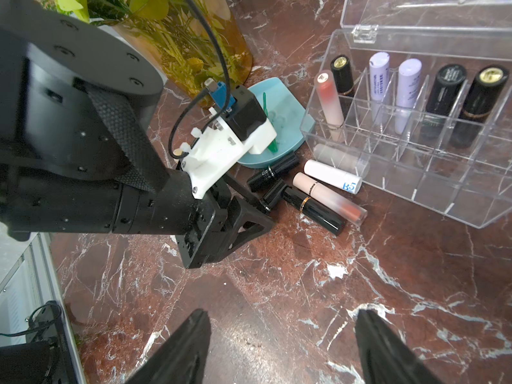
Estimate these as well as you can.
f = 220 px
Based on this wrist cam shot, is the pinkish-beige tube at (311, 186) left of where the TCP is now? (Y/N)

N

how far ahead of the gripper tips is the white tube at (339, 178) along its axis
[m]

0.165

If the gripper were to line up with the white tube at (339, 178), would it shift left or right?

right

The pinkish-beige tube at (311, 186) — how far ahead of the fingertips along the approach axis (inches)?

6.7

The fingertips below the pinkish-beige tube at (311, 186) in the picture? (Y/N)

Y

